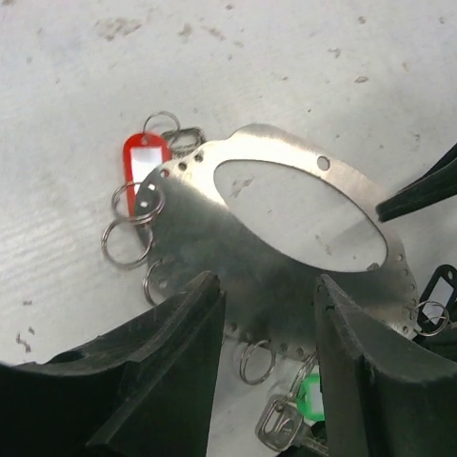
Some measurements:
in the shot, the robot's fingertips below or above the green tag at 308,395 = above
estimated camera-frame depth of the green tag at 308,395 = 21.1 centimetres
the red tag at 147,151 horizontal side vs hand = left
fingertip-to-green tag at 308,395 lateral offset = right by 2.0 centimetres
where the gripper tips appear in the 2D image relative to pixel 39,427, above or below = above
